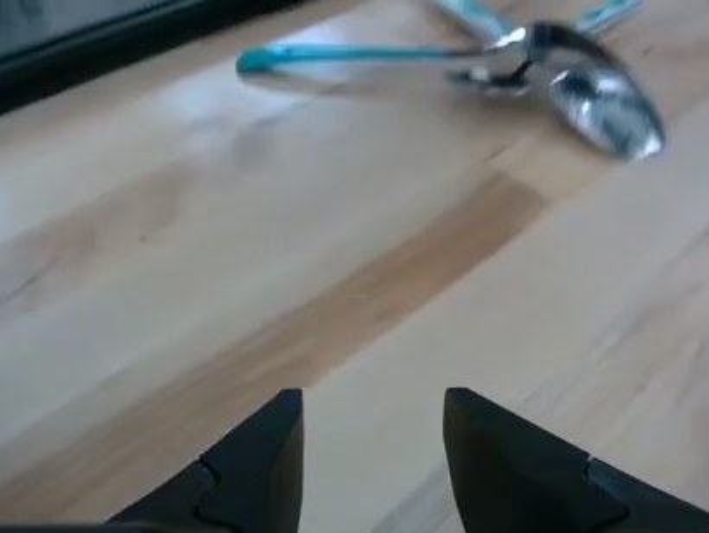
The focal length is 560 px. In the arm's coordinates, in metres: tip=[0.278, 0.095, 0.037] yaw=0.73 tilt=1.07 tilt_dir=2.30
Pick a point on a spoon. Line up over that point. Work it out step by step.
Spoon: at (595, 96)
Going straight down, the gripper lands at: (363, 511)
Offset right in the image ≈ 0.109 m
Offset up in the image ≈ 0.175 m
Image right, in the arm's axes = (cos(yaw), sin(yaw)) = (cos(0.73), sin(0.73)) = (0.745, 0.667)
Image up, in the arm's axes = (-sin(yaw), cos(yaw)) = (-0.667, 0.745)
Move = offset right × image right + offset up × image up = 0.109 × (0.745, 0.667) + 0.175 × (-0.667, 0.745) = (-0.036, 0.203) m
Target = tip + move = (0.278, 0.095) + (-0.036, 0.203) = (0.242, 0.298) m
Distance to move = √((-0.036)² + 0.203²) = 0.206 m
Lined up already (within 0.02 m)? 0.206 ≥ 0.02, so no
